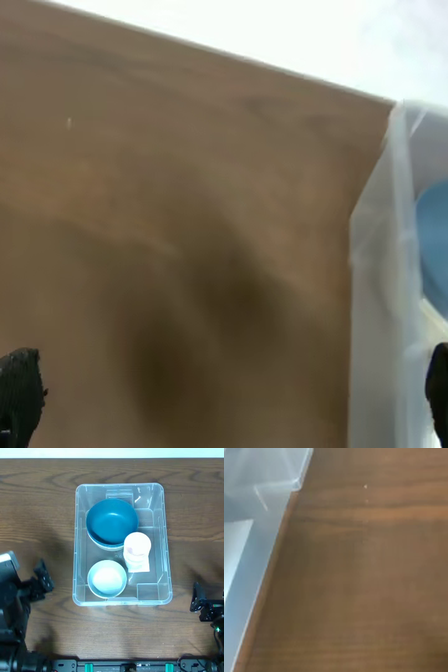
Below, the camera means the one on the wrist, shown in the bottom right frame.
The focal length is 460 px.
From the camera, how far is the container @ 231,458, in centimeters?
27.1cm
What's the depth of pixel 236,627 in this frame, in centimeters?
30.3cm
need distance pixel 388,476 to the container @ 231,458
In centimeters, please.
14.0cm
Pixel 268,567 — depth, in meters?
0.337m
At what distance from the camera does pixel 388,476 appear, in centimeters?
36.6cm
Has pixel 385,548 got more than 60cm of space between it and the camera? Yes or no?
no
